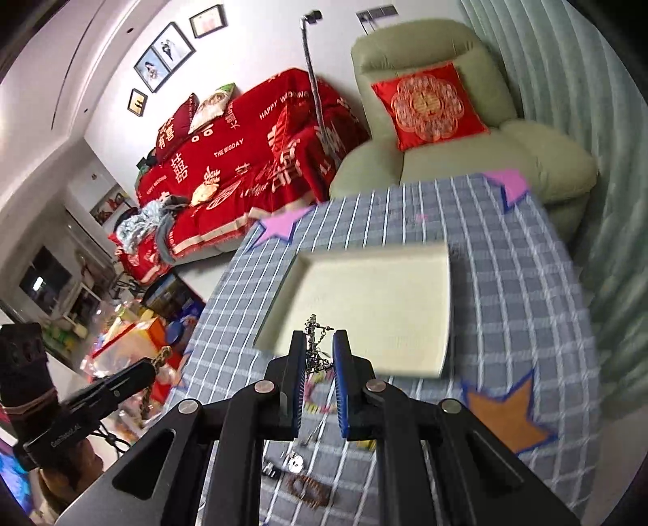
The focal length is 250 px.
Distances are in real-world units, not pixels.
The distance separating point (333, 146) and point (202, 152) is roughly 1.2 m.
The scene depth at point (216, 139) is 1.6 m.
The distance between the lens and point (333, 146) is 1.1 m.
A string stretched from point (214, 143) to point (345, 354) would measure 2.0 m.
